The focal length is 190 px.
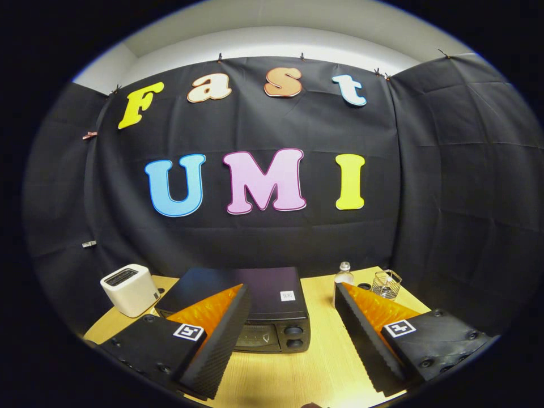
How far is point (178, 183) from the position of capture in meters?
0.801

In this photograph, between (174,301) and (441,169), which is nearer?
(174,301)

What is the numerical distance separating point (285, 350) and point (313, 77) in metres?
1.381

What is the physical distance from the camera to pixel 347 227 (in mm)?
887

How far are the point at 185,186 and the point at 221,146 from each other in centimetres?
26.9

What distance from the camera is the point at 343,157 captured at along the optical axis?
870 mm

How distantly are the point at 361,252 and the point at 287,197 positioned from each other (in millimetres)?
544

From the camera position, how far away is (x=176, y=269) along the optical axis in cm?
80.8

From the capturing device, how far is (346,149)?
871mm

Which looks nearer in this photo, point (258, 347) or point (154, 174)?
point (258, 347)

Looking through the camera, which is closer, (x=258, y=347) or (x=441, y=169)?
(x=258, y=347)

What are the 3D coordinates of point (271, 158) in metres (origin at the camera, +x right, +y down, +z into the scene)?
(-0.007, -0.241, 0.845)

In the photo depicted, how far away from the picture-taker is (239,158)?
0.828 m

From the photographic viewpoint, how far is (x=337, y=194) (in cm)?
87.6

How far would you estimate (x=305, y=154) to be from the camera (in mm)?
856

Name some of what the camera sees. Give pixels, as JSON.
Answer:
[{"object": "table", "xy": [313, 368]}]

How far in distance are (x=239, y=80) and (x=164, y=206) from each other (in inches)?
34.00

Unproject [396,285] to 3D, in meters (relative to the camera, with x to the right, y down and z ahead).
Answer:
(0.404, 0.307, 0.454)
